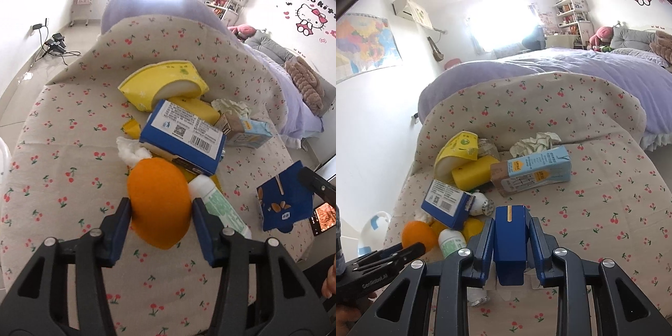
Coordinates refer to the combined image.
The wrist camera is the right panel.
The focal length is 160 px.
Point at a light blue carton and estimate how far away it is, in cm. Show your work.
Location: (532, 170)
Endpoints: (493, 182), (570, 161)
Apparent size = sqrt((570 - 493)^2 + (182 - 161)^2) = 80 px
Physical size: about 11.6 cm
Depth = focal length * physical size / apparent size = 160 * 11.6 / 80 = 23.2 cm
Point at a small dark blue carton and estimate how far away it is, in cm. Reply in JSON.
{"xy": [510, 237], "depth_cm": 10.1}
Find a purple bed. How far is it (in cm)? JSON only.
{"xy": [597, 64], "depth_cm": 30.4}
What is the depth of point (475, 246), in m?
0.083
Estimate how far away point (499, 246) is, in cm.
9.7
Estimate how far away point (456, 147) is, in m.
0.261
